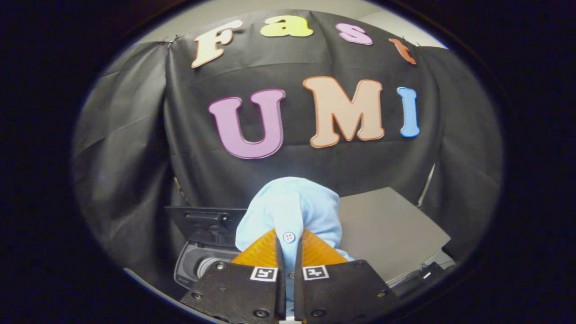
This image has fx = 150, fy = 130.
What distance separates pixel (399, 83) from the camera?
A) 43 cm B) 73 cm C) 125 cm
A) 43 cm
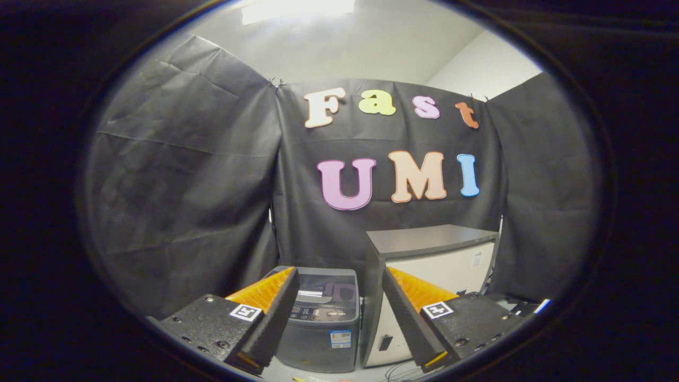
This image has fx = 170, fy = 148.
What distance separates pixel (324, 217) from the camera?
A) 44 cm B) 195 cm C) 92 cm
C) 92 cm
